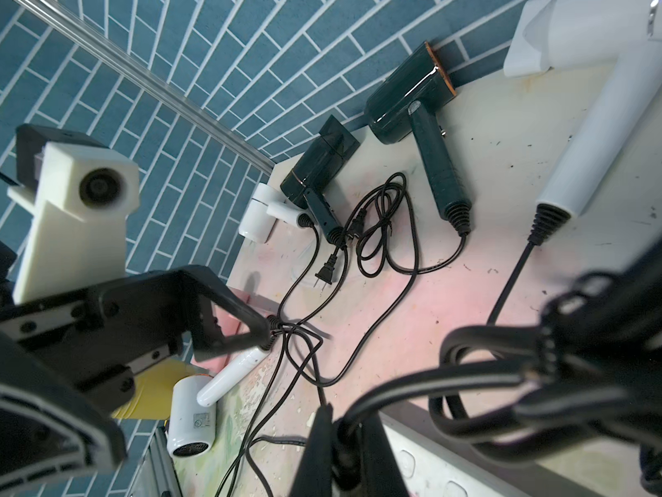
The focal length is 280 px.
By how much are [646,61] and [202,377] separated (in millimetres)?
678

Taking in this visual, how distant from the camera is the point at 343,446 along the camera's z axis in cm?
7.6

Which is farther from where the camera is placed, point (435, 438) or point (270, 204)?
point (270, 204)

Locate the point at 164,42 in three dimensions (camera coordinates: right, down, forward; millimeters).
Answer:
(-325, -374, 567)

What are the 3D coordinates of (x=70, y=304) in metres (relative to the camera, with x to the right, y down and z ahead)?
(-0.138, 0.028, 0.152)

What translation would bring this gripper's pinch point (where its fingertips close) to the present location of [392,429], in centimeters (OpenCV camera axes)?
(5.0, 9.3, 14.3)

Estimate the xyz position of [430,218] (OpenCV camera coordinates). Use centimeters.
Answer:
(12.0, -3.2, 33.2)

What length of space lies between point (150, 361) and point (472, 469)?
9.06 inches

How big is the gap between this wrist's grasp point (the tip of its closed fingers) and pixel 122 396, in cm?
14.6

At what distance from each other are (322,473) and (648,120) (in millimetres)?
325

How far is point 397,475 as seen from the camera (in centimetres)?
6.3

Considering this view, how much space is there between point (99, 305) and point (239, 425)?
385mm

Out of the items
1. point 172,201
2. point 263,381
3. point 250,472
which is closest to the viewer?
point 250,472

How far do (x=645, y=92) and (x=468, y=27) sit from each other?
0.679ft

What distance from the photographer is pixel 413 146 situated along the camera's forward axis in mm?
405

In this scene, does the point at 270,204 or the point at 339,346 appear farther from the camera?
the point at 270,204

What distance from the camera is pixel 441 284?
289 millimetres

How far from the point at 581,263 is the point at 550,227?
0.108 ft

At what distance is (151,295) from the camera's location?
184mm

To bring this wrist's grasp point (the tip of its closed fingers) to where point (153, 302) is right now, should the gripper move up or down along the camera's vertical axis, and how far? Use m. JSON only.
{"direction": "up", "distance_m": 0.020}

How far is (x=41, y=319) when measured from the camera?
13.9 centimetres

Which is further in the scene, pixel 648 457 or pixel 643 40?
pixel 643 40

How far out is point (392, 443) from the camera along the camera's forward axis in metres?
0.232

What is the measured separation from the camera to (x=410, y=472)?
0.701 ft

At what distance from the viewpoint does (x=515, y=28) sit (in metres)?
0.324

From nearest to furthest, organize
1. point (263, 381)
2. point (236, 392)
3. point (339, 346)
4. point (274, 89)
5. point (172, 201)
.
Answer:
point (339, 346), point (263, 381), point (236, 392), point (274, 89), point (172, 201)

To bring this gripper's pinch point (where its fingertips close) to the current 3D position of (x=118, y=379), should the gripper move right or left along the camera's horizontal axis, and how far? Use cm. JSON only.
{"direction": "left", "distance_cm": 12.6}
